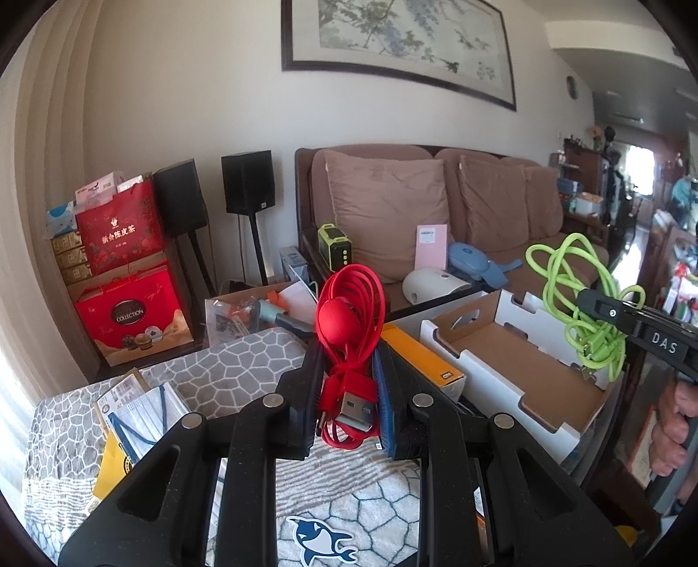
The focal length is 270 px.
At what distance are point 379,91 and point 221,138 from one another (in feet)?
2.52

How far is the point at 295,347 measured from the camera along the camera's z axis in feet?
1.34

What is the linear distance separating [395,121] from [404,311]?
3.814 feet

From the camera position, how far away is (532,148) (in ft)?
5.43

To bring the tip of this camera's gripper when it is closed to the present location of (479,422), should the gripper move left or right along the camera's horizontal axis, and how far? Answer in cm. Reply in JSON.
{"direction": "right", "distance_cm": 4.2}

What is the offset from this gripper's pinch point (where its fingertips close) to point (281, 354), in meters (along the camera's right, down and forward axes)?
(-0.100, 0.077, 0.263)

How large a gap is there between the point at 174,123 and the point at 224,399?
3.483 feet

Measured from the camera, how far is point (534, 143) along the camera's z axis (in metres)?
1.64

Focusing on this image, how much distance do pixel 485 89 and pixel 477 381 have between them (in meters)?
1.88

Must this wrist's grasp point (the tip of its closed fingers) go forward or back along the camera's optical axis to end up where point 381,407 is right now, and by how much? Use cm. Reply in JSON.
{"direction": "back", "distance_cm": 4.6}

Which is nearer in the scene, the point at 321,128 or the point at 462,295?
the point at 462,295

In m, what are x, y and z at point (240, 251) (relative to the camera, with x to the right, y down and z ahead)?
(-0.458, -0.128, 1.091)

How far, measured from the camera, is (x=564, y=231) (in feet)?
4.88

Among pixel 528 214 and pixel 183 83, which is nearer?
pixel 183 83

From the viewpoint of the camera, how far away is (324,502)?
0.19 metres

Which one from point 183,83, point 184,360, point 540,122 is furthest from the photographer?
point 540,122

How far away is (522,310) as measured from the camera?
36.3 cm

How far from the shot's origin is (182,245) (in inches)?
36.08

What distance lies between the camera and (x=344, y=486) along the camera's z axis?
0.21 meters

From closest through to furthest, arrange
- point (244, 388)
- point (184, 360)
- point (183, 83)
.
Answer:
1. point (244, 388)
2. point (184, 360)
3. point (183, 83)

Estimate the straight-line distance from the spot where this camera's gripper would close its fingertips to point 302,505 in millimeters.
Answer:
191

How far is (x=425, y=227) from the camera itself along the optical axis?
947mm

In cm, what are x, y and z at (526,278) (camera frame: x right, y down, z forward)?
(73.6, -0.9, 93.0)

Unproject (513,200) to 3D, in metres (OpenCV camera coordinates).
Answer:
(0.918, -0.442, 1.236)

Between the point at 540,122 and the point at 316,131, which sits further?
the point at 540,122

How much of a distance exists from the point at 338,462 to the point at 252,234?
3.058ft

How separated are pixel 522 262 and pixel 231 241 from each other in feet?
4.24
